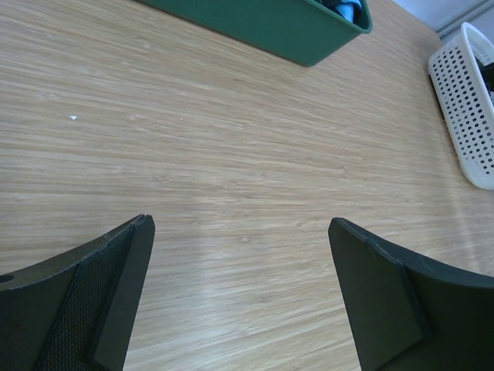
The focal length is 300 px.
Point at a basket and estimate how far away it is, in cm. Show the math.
Location: (463, 100)
Edge pixels: (460, 28), (460, 167)
Apparent size = 167 - 28 = 139 px
True size ~ 27.1 cm
Distance from the camera = focal length * true size / apparent size = 300 * 27.1 / 139 = 58.5 cm
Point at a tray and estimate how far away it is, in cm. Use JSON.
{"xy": [285, 31], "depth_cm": 32.1}
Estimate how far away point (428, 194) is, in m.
0.490
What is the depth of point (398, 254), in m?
0.094
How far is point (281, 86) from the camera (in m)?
0.353
